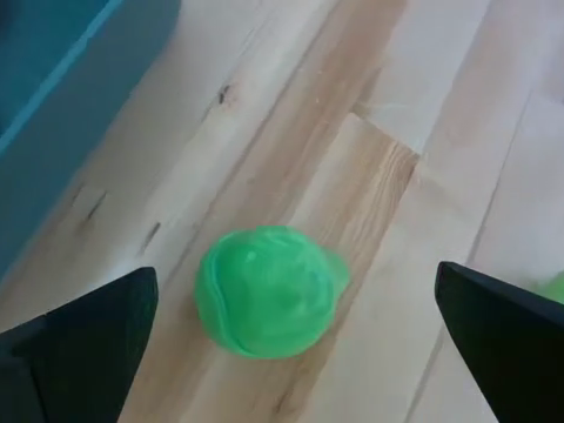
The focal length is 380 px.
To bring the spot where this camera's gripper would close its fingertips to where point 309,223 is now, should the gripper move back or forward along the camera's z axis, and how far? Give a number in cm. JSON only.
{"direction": "forward", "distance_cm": 7.3}

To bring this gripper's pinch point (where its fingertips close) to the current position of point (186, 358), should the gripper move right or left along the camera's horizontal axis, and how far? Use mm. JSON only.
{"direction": "left", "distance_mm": 44}

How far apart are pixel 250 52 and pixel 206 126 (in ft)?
0.159

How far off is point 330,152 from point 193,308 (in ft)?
0.329

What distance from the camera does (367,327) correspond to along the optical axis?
0.177 meters

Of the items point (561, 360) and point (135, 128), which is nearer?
point (561, 360)

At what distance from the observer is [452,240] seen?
19.8cm

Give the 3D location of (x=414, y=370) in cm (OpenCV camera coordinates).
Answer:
(6.1, 7.3, 17.8)

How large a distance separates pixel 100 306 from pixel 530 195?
224 mm

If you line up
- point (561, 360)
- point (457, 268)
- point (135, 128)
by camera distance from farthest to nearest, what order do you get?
1. point (135, 128)
2. point (457, 268)
3. point (561, 360)

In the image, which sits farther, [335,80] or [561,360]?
[335,80]

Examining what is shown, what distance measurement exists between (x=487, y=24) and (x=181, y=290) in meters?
0.236

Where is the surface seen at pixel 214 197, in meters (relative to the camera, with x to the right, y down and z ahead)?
(-0.031, -0.006, 0.175)

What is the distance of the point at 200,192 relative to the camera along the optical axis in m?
0.174

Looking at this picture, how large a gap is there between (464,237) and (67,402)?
0.190 m

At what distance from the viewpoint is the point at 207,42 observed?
192mm

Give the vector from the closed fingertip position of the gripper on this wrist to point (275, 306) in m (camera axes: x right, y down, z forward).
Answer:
(-0.006, 0.013, 0.024)

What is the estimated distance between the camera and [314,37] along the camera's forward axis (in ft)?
0.682

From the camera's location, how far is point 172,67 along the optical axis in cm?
18.5

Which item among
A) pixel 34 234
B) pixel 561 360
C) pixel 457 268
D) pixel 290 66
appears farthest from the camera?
pixel 290 66

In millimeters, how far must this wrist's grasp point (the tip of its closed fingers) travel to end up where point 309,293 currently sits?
30

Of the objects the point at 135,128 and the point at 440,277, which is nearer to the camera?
the point at 440,277

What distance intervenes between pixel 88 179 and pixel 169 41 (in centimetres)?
8.0

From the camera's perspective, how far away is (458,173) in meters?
0.208

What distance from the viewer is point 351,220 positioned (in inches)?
7.40

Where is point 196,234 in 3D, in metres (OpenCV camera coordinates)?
(-0.038, 0.010, 0.169)

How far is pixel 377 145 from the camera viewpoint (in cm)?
20.1
